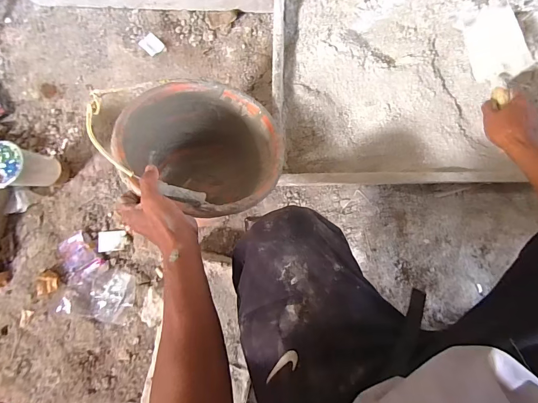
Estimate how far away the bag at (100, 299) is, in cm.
71.8
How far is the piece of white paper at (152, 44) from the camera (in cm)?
83.0
